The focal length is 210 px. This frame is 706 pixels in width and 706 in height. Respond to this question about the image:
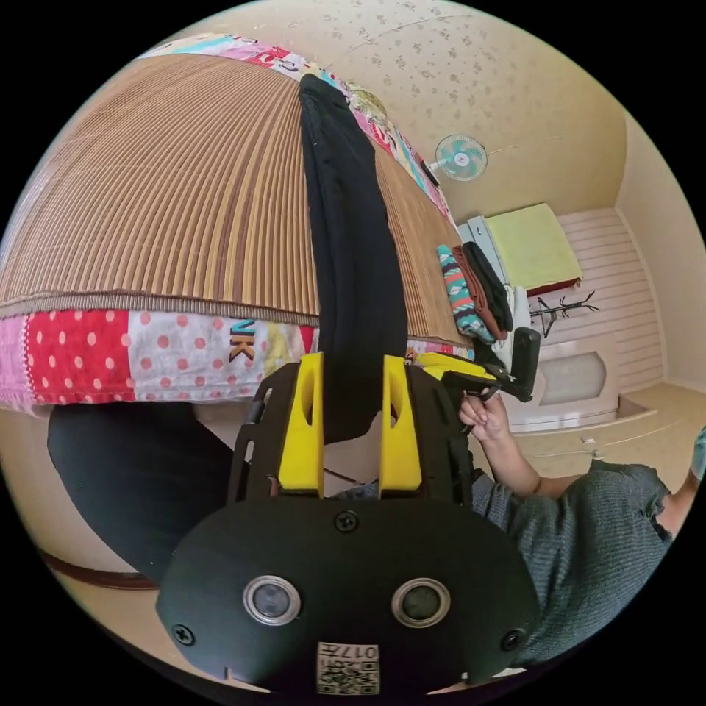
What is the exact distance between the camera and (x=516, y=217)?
1400mm

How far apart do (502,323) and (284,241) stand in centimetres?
70.5

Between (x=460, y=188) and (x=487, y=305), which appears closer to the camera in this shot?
(x=487, y=305)

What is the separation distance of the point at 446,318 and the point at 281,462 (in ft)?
1.999

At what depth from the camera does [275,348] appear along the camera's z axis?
18.7 cm

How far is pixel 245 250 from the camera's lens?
0.166 metres

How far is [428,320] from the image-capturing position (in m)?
0.469

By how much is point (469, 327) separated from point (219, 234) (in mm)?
672

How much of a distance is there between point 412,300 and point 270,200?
32.8cm

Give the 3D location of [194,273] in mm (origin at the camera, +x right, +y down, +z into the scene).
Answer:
(-131, -68, 129)

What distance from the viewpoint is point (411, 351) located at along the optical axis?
0.390m

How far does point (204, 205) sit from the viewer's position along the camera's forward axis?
0.131 meters

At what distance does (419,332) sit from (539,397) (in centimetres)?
232.5

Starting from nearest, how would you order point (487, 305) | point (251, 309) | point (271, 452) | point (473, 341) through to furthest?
point (271, 452) → point (251, 309) → point (487, 305) → point (473, 341)

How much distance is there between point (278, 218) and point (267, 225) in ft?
0.065

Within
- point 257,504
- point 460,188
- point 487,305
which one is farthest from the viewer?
point 460,188

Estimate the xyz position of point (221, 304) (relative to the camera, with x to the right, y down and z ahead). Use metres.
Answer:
(-0.111, -0.044, 0.146)

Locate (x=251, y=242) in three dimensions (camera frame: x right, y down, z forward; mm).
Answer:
(-103, -113, 170)

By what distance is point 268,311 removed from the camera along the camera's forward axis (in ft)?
0.587

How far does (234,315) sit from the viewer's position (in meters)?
0.156

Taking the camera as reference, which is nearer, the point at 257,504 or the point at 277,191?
the point at 257,504

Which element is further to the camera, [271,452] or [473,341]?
[473,341]

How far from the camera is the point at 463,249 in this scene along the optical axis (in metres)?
0.623
